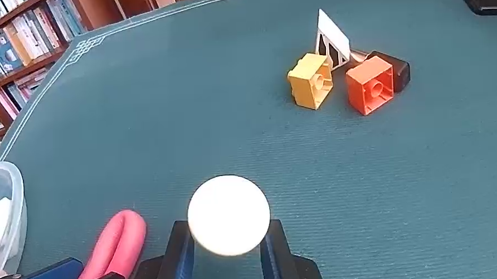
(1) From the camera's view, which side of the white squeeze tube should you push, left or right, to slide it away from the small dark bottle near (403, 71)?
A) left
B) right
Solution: B)
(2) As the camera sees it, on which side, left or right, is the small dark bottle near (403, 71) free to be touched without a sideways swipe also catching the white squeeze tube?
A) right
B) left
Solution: A)
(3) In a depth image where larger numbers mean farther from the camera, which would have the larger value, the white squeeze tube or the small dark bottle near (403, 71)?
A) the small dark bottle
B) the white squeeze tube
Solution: A)
